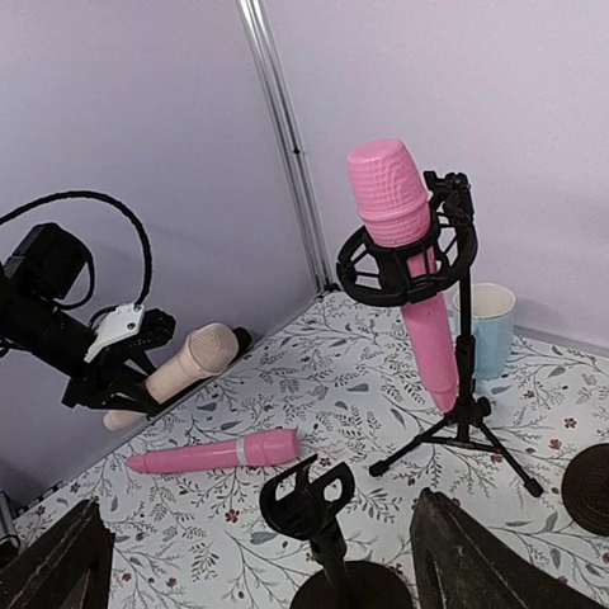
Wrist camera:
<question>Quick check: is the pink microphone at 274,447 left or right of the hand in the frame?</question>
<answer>Right.</answer>
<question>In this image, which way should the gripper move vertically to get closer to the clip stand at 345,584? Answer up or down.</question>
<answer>Down.</answer>
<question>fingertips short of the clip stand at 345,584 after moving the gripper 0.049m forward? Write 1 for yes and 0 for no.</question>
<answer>1</answer>
